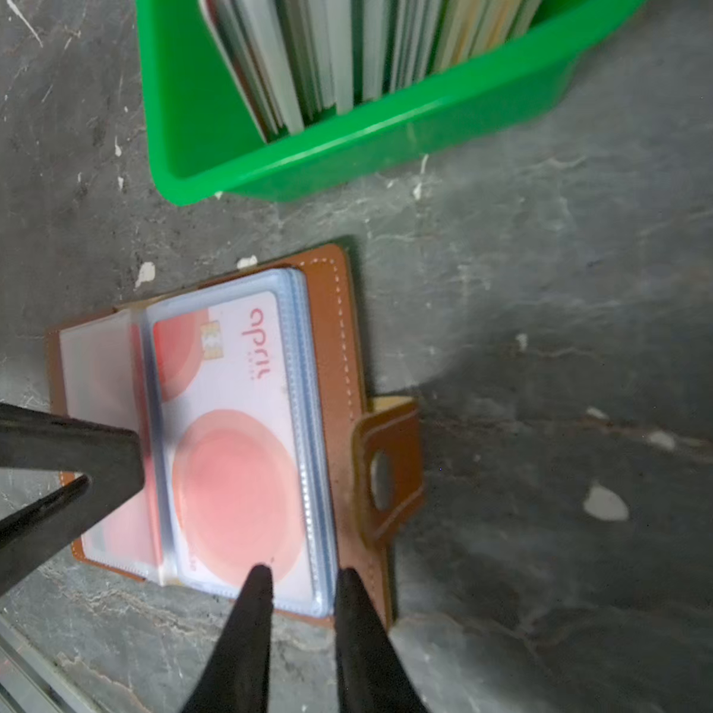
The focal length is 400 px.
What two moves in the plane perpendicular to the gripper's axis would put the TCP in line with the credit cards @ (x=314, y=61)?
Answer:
0.4 cm right / 10.3 cm up
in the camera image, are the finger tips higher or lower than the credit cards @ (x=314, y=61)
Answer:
Lower
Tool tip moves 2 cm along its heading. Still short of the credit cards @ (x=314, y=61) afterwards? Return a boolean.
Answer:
True
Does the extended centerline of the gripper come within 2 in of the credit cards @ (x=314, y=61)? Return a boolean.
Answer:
False
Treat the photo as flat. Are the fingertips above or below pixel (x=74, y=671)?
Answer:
Above
